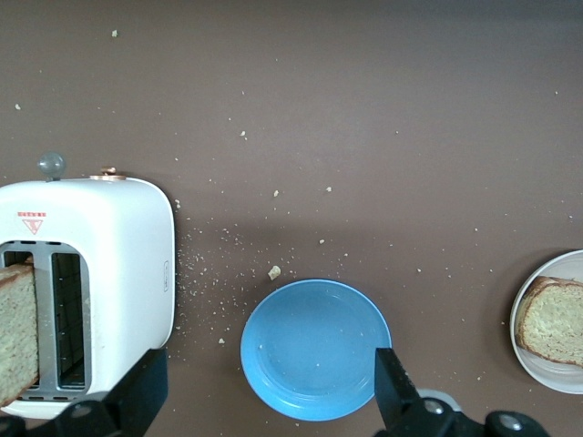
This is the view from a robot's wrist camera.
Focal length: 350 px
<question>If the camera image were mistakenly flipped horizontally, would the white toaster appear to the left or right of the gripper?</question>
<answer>Right</answer>
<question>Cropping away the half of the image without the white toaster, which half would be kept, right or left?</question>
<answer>Left</answer>
